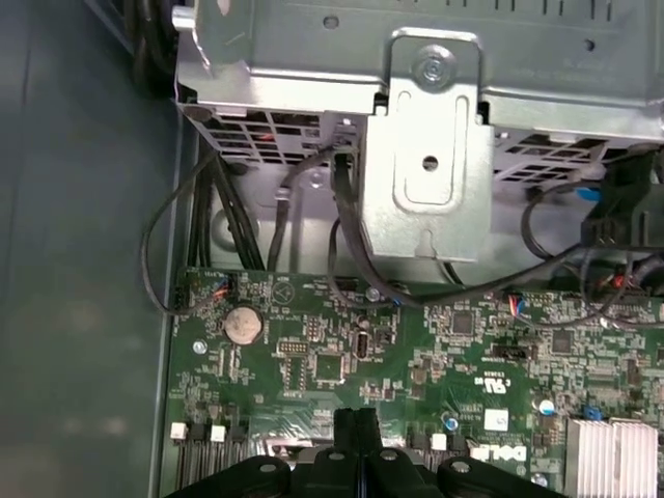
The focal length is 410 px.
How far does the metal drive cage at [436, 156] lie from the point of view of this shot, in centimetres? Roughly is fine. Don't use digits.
Fifteen centimetres.

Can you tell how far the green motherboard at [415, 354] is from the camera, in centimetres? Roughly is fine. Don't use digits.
Twenty-three centimetres.

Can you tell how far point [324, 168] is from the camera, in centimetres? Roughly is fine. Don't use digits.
Twenty-four centimetres.

